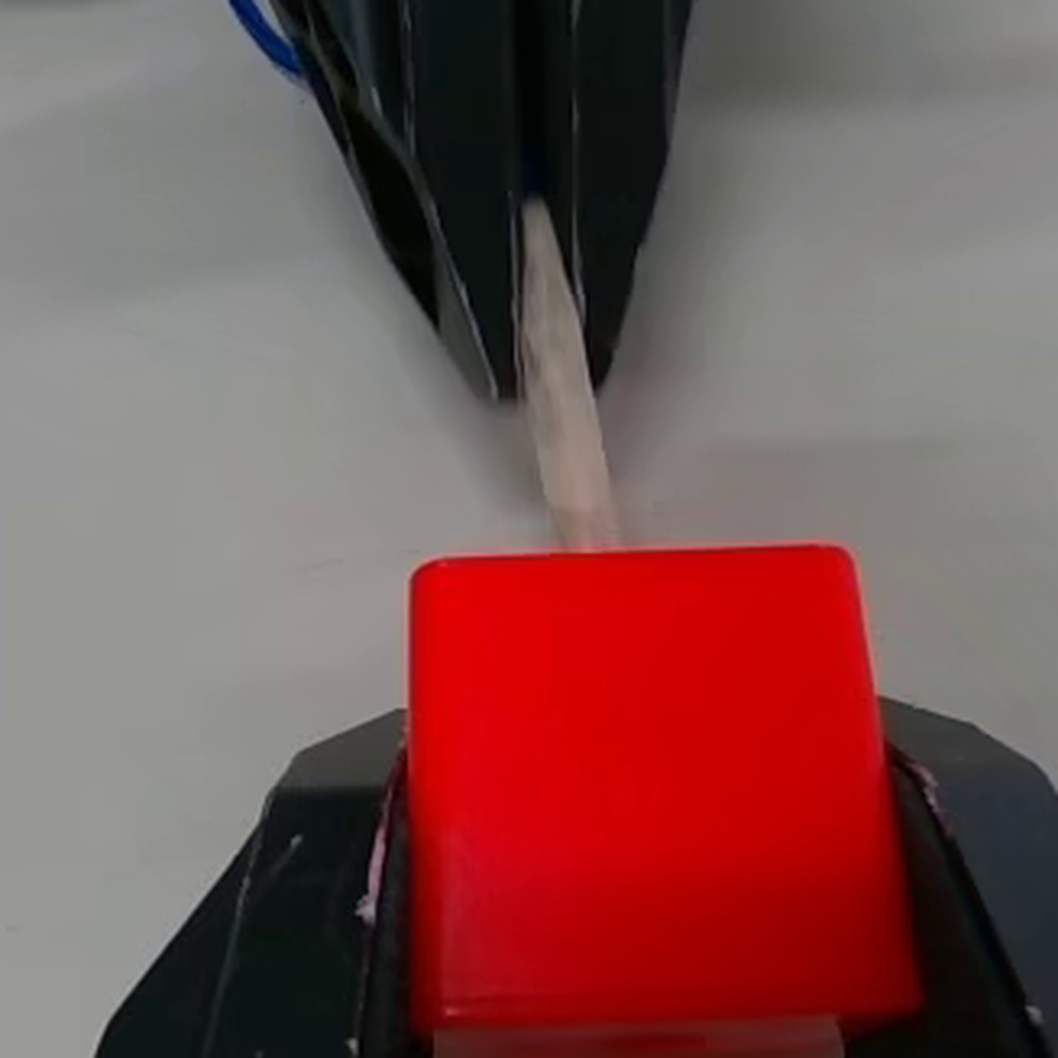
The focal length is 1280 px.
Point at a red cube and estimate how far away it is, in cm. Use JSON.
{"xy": [645, 768], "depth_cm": 7.5}
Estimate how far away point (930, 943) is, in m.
0.068
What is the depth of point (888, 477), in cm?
11.4
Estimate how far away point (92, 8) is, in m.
0.143
